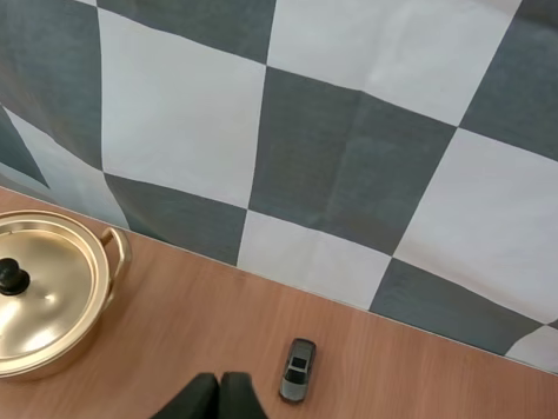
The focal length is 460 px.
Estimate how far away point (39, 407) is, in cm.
42.3
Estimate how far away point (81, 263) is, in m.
0.438
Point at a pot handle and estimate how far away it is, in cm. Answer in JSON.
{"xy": [114, 234], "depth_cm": 42.9}
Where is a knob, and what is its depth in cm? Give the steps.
Position in the image: (13, 279)
Endpoints: (0, 259), (19, 293)
Size in the image = √((19 − 0)² + (293 − 259)²) = 39 px
True size ≈ 3.4 cm
Distance from the camera = focal length × true size / size in the image = 460 × 3.4 / 39 = 40.1 cm
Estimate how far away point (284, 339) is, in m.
0.486
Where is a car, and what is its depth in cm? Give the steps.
Position in the image: (298, 370)
Endpoints: (290, 402), (305, 338)
Size in the image = √((305 − 290)² + (402 − 338)²) = 66 px
True size ≈ 6.4 cm
Distance from the camera = focal length × true size / size in the image = 460 × 6.4 / 66 = 44.6 cm
